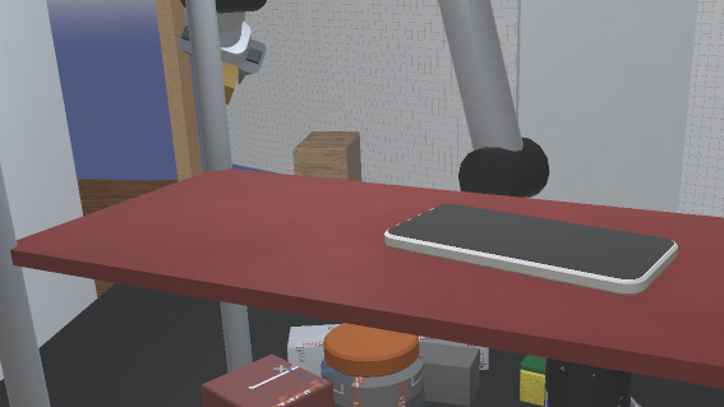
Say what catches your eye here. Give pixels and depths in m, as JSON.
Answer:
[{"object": "phone", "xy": [536, 248], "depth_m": 0.423}, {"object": "block", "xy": [450, 373], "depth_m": 0.702}]

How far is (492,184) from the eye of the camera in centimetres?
78.3

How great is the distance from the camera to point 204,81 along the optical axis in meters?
0.636

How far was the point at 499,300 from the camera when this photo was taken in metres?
0.378

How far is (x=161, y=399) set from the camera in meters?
0.752
